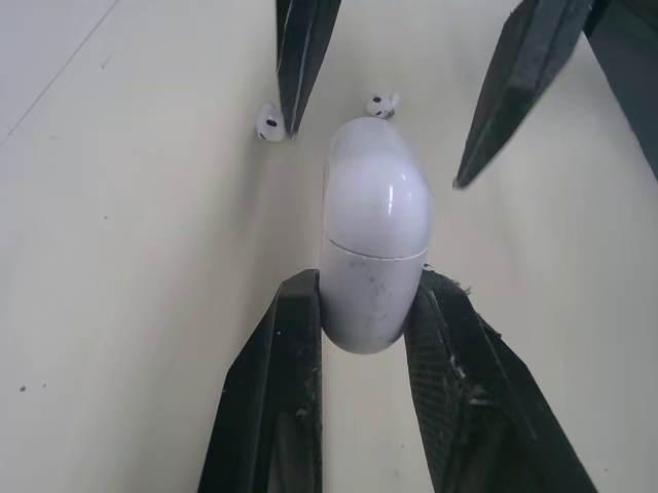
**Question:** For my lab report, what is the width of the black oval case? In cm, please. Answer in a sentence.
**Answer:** I can't tell, because I don't see any black oval case.

**Question:** Point to the white earbud case, then give the depth in cm.
**Answer:** column 374, row 247, 6.9cm

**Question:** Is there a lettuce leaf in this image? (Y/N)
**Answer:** N

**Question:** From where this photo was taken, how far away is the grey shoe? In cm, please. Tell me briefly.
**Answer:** I can't see the grey shoe here.

